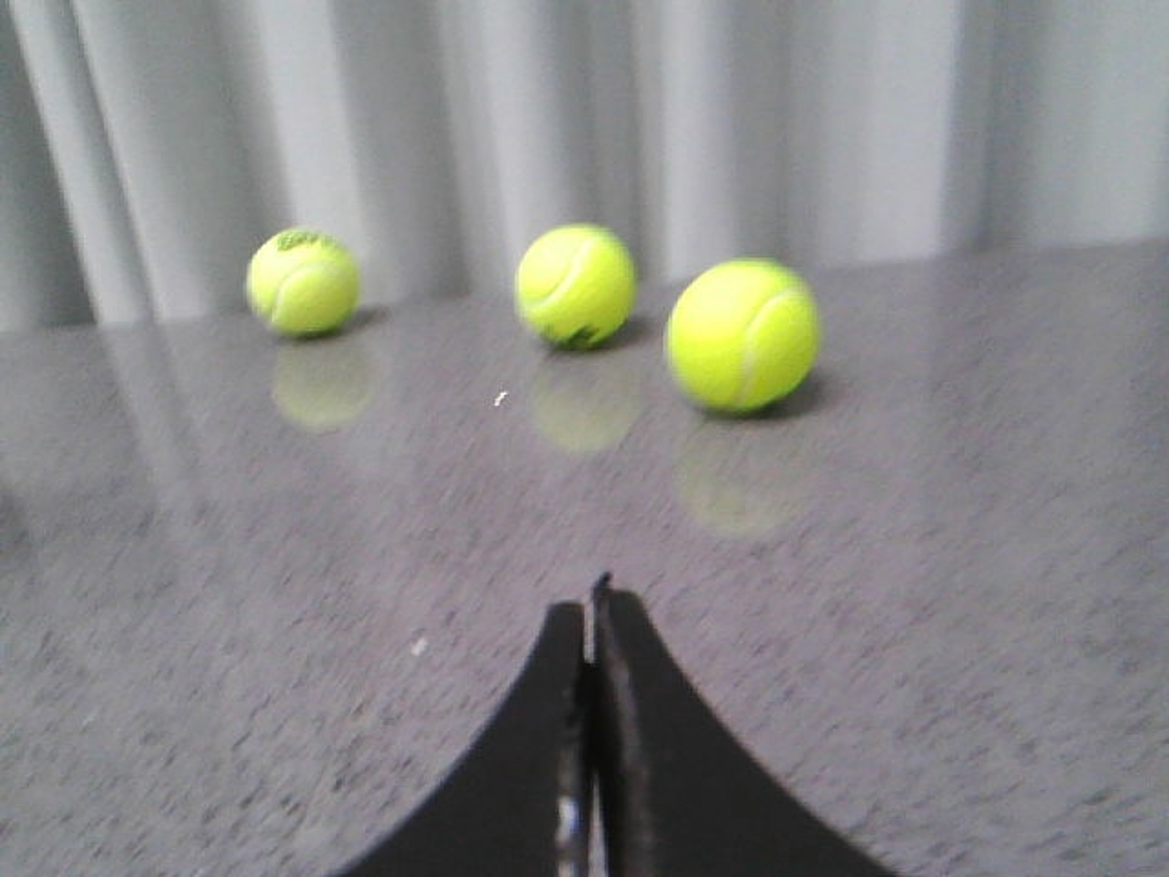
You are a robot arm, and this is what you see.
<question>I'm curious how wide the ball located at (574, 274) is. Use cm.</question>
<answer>About 6.8 centimeters</answer>
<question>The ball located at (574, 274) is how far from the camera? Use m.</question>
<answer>About 0.497 meters</answer>
